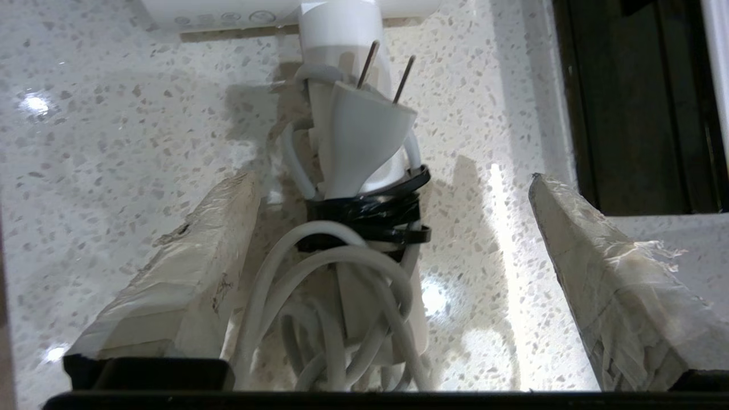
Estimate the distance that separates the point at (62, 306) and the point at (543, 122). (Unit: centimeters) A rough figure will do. 26 cm
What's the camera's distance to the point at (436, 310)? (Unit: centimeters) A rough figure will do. 20 cm
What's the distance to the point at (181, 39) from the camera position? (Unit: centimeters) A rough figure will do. 20 cm
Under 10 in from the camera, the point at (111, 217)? yep
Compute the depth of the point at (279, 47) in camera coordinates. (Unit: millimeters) 211 mm
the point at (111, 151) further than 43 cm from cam nope
